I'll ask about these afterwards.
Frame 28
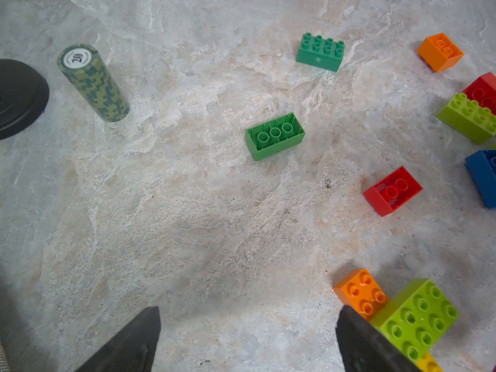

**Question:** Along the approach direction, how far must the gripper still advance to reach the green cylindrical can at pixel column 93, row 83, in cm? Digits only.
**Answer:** 17.7

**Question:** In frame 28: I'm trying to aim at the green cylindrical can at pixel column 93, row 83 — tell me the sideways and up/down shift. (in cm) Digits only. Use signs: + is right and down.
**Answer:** [-15.8, -8.7]

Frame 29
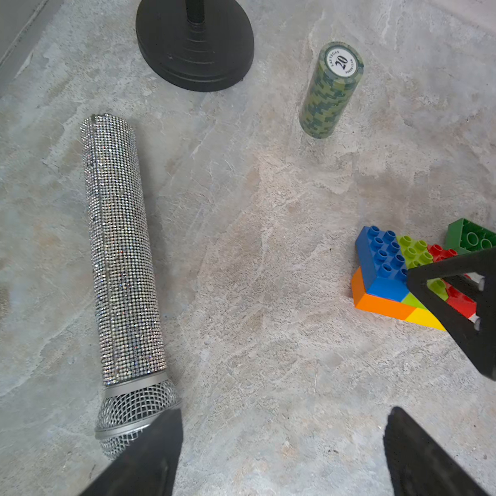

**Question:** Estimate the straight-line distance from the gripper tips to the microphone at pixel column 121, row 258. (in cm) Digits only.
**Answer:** 15.3

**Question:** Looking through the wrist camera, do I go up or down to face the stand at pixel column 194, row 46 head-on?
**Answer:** up

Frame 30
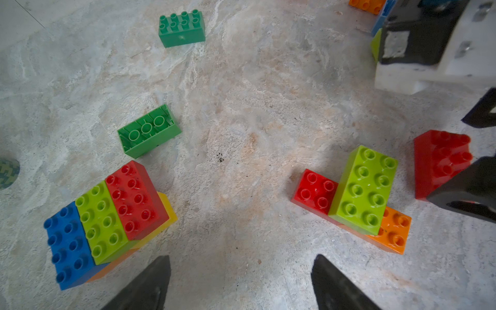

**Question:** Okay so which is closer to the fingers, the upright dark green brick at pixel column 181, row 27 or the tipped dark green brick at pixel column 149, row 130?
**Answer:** tipped dark green brick

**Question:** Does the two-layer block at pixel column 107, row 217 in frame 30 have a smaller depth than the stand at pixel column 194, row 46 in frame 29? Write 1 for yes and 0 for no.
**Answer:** 1

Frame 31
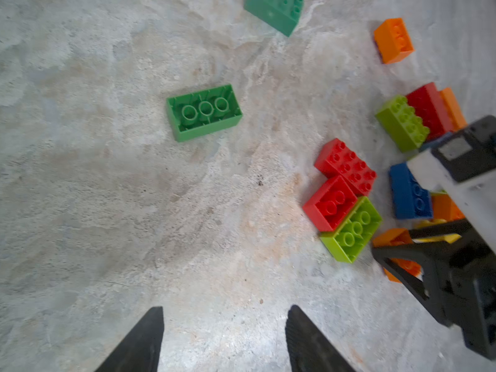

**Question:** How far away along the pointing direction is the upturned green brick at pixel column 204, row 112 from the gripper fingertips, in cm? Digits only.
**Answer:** 14.4

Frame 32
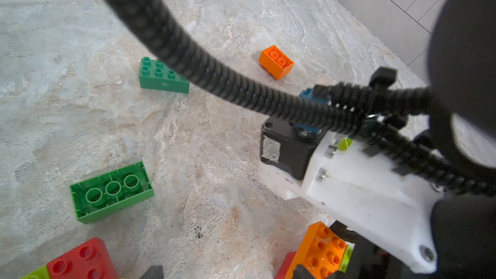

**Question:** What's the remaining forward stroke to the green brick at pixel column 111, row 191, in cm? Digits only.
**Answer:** 8.9

